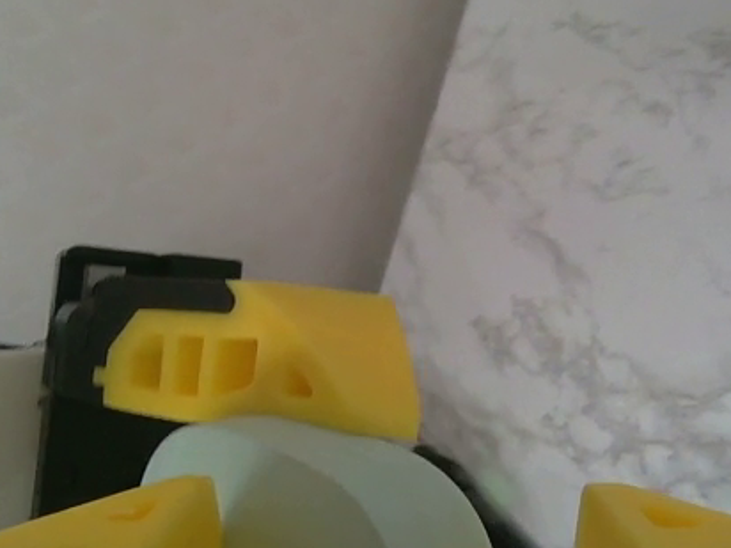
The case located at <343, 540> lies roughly 12 mm from the fingertips.
